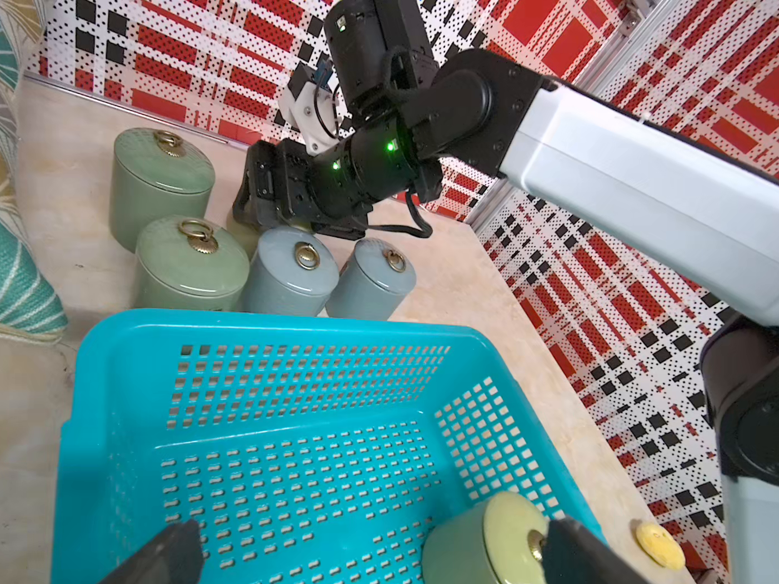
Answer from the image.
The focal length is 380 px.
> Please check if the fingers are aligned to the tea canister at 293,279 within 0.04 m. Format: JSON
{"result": false}
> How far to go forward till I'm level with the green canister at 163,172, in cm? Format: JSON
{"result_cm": 28.0}
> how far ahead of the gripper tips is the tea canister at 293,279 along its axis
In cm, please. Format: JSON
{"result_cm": 25.0}
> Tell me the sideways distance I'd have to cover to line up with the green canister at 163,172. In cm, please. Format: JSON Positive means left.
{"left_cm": 17.7}
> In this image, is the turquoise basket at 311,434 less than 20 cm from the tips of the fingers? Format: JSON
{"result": false}
